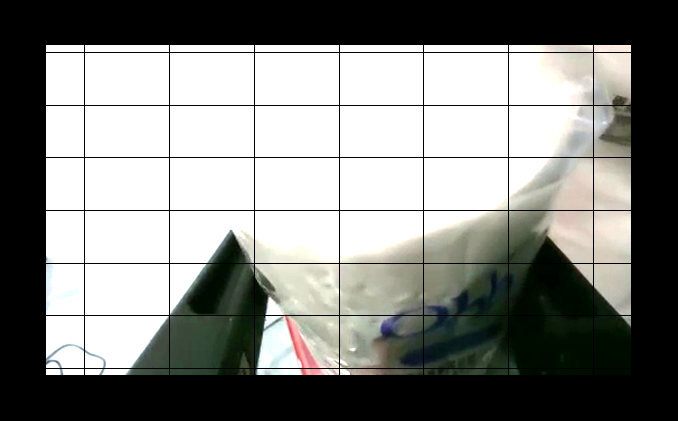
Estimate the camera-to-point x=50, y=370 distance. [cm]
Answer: 110
